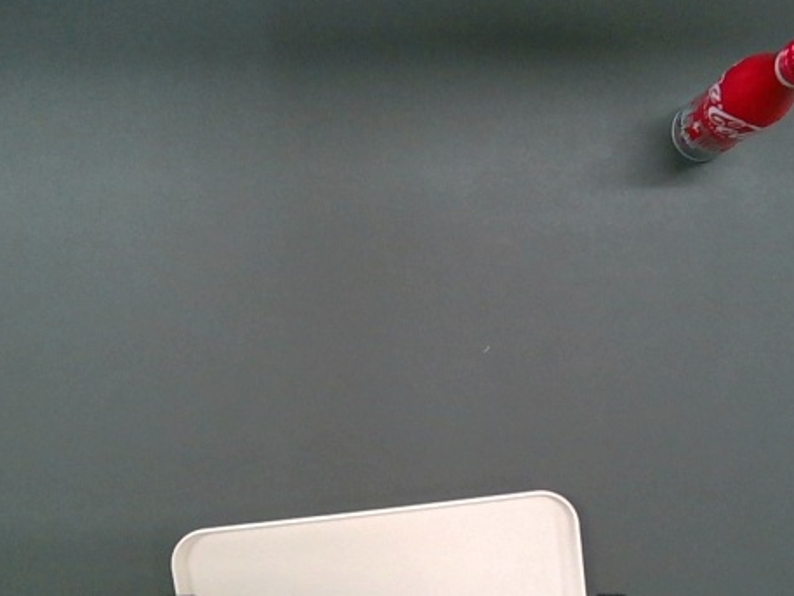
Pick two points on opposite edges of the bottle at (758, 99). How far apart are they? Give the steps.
Real size: about 4.9 cm
Edges: (737, 65), (773, 124)
Apparent size = sqrt((773 - 737)^2 + (124 - 65)^2) = 69 px
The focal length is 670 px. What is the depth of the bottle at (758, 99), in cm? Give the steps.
Distance from the camera = focal length * real size / apparent size = 670 * 4.9 / 69 = 47.6 cm
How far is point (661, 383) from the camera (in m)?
0.603
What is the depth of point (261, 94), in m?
0.573
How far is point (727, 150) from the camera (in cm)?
54.8
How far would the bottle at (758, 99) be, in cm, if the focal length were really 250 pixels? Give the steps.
Distance from the camera = focal length * real size / apparent size = 250 * 4.9 / 69 = 17.8 cm
